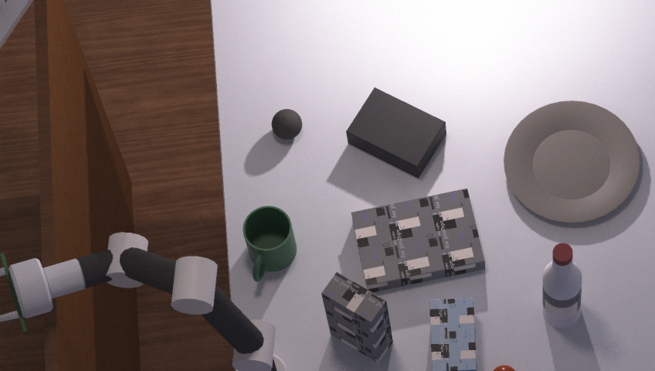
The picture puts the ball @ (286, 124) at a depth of 3.8 metres.
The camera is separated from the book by 3.7 metres.
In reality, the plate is 0.2 metres wide.
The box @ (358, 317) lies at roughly 3.5 metres from the camera.
